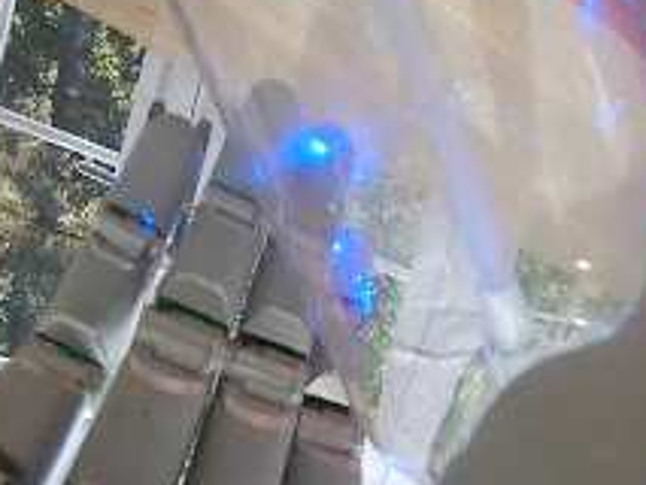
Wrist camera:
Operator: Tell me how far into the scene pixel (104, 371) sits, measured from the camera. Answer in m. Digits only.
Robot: 0.112
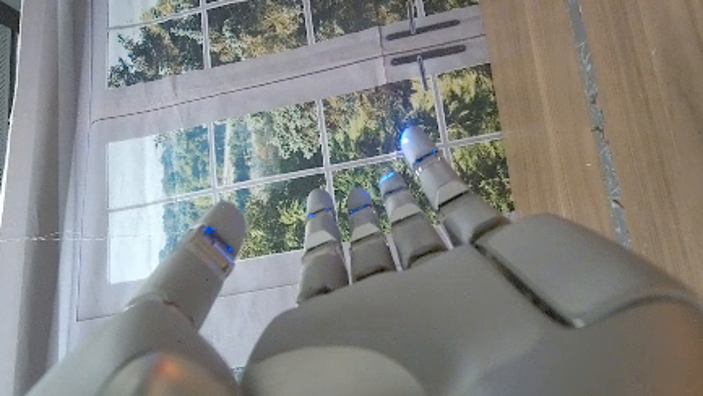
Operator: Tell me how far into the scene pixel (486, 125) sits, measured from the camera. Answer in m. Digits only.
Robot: 0.575
